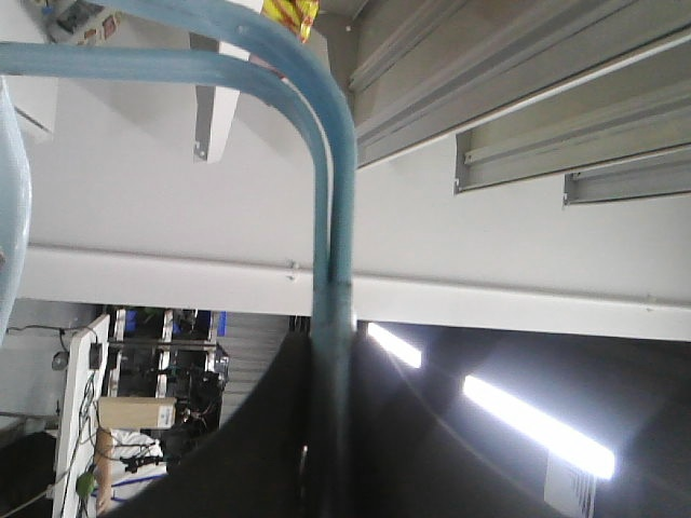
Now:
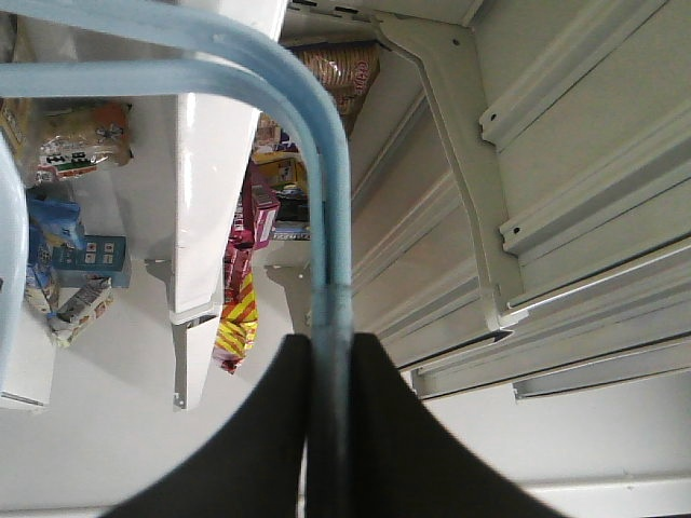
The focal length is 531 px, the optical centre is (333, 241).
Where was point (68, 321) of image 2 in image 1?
[70, 31]
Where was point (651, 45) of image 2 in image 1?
out of view
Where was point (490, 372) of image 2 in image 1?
[561, 161]
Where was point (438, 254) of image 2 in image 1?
out of view
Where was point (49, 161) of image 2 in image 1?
out of view
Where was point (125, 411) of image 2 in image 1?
[140, 156]
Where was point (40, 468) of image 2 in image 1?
[49, 200]
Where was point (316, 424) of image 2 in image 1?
on the gripper
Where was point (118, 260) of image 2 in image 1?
out of view
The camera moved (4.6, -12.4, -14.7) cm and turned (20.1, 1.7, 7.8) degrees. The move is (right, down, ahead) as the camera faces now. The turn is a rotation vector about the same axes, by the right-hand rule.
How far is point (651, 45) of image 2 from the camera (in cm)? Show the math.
Same point in image 1: out of view, so can't triangulate
Depth by eye ≈ 35.9 cm
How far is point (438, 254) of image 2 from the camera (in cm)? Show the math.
Same point in image 1: out of view, so can't triangulate
Depth by eye ≈ 65.9 cm
